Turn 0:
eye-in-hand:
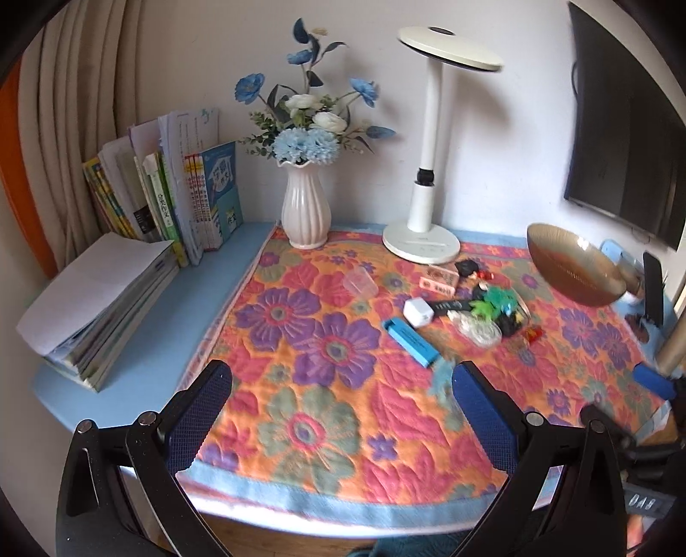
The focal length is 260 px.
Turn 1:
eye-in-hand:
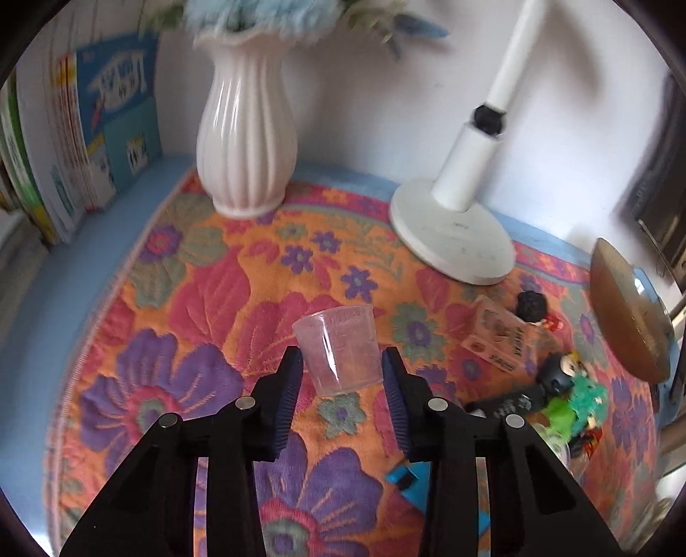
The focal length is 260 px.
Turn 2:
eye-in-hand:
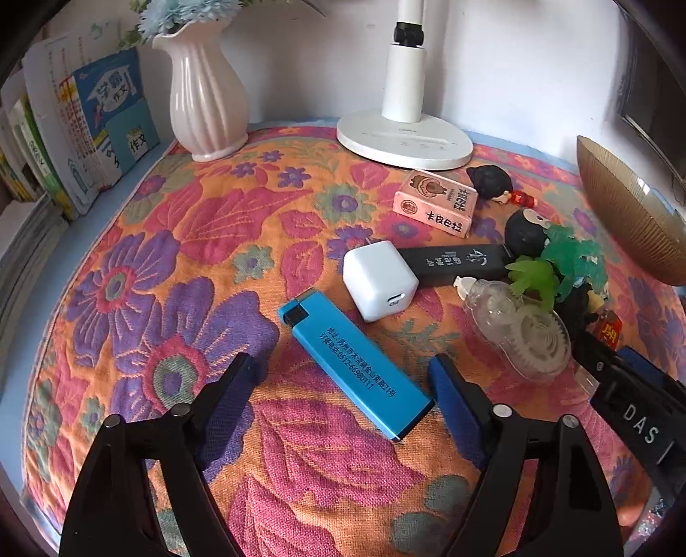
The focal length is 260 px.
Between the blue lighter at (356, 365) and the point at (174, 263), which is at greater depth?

The point at (174, 263) is more distant.

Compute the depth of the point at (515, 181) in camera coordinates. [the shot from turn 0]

Estimated at 19.4 inches.

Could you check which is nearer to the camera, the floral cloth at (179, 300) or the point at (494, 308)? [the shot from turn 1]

The floral cloth at (179, 300).

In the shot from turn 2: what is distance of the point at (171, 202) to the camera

About 7.7 inches.

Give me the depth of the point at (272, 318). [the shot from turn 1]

Depth: 6.5 inches.

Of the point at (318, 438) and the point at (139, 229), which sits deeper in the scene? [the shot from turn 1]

The point at (139, 229), it's more distant.

